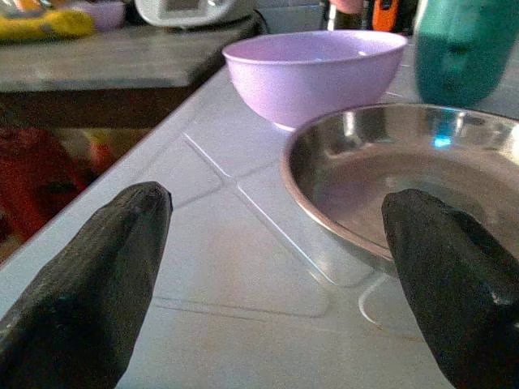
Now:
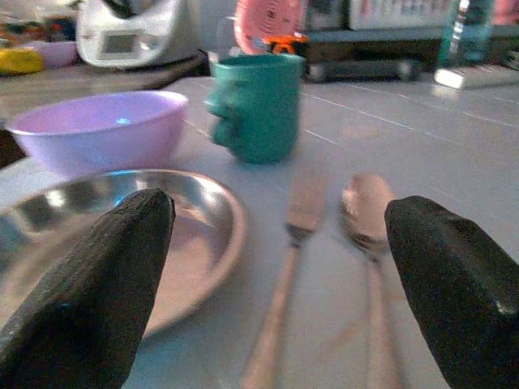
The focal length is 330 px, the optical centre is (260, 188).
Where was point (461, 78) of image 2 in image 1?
out of view
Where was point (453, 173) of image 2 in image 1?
out of view
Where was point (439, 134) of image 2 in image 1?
out of view
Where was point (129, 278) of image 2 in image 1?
on the gripper
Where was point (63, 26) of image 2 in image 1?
out of view
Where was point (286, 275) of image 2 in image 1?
out of view
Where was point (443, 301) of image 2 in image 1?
on the gripper
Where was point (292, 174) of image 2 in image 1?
hidden
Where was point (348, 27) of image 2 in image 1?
out of view
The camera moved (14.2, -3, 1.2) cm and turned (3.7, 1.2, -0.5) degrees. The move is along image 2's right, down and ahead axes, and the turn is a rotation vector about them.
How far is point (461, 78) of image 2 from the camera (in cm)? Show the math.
Same point in image 1: out of view, so can't triangulate
Depth: about 53.3 cm
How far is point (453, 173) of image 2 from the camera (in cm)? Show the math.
Same point in image 1: out of view, so can't triangulate
Depth: about 27.9 cm
